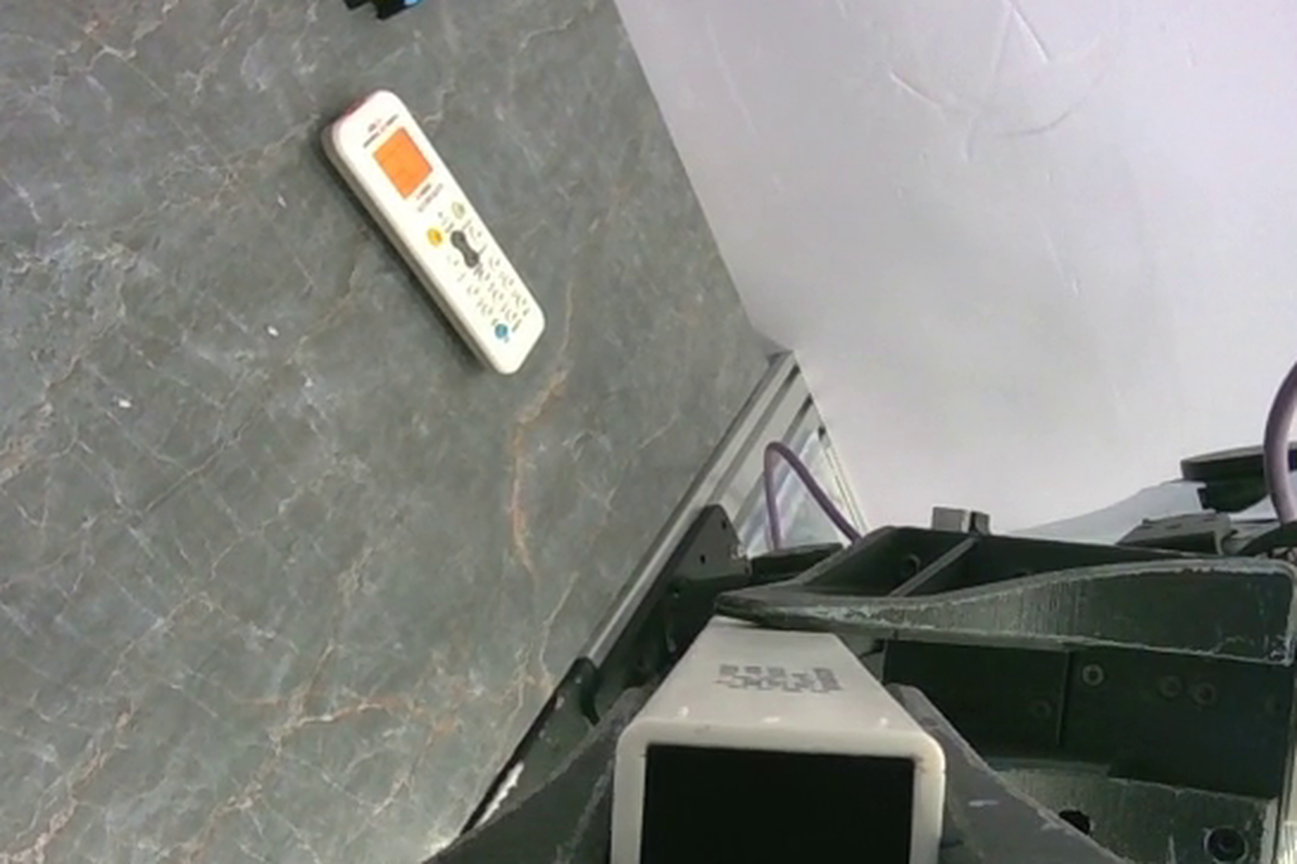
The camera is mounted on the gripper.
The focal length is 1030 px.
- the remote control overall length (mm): 130
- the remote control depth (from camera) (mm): 445
